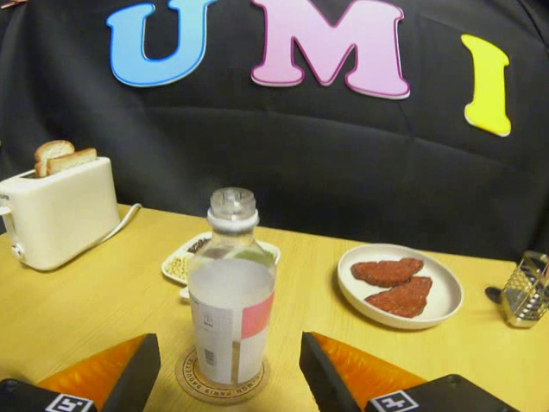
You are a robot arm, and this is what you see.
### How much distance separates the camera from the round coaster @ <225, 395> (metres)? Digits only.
0.186

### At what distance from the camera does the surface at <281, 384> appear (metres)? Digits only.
0.205

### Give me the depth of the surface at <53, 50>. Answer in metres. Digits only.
0.555

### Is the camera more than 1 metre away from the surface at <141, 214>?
No.

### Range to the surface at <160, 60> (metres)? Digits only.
0.559

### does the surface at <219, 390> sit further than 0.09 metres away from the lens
Yes.

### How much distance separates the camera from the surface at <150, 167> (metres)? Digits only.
0.656

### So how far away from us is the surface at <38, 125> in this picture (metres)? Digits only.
0.652

